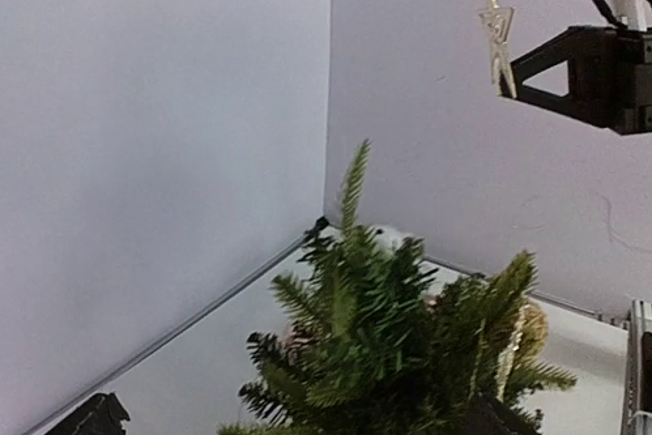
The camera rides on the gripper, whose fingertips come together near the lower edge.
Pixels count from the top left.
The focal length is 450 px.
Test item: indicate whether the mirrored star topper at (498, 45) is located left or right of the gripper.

Right for the mirrored star topper at (498, 45).

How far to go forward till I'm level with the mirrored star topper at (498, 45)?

About 20.8 cm along the axis.

